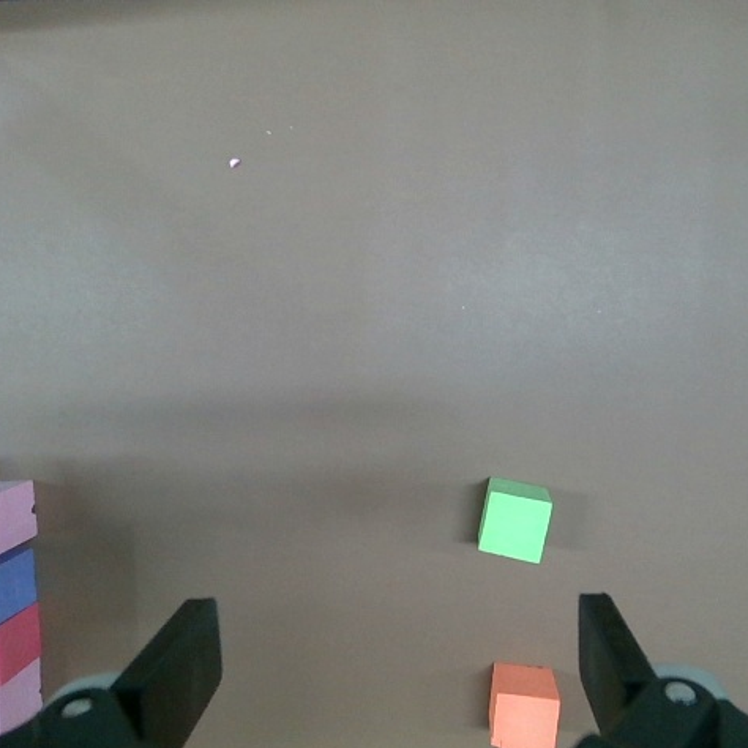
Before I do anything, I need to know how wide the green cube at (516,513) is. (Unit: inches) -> 2.4 in
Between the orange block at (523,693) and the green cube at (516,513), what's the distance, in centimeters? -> 18.5 cm
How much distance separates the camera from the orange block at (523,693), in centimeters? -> 60.0 cm
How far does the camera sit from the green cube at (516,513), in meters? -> 0.578 m
